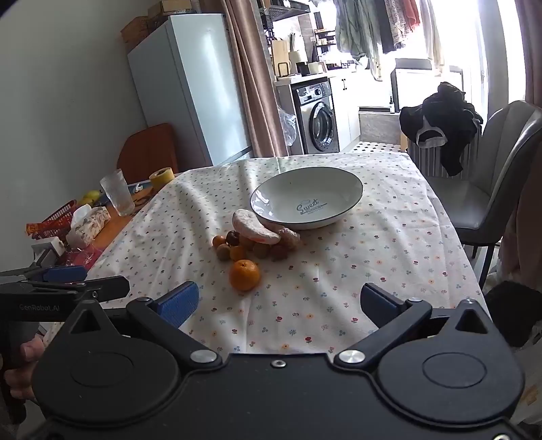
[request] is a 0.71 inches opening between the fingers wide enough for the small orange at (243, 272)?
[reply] No.
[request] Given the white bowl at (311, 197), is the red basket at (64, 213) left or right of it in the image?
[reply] Left.
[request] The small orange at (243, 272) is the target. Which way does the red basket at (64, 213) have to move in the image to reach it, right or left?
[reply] Right.
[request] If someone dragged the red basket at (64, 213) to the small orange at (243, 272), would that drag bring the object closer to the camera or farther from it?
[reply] Closer.
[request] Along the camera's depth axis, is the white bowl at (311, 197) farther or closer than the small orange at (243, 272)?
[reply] Farther.
